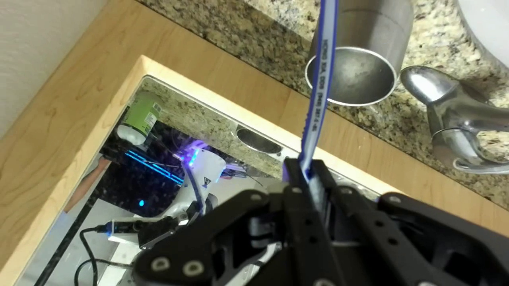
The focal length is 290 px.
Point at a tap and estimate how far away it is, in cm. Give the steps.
Pixel: (457, 111)
Edges: (436, 156), (470, 95)
Apparent size = √((470 − 436)² + (156 − 95)²) = 70 px
True size ≈ 8.0 cm
Distance from the camera = focal length × true size / apparent size = 290 × 8.0 / 70 = 33.1 cm
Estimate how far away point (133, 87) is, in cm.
29.7
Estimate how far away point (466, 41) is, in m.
0.307
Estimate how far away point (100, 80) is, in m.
0.275
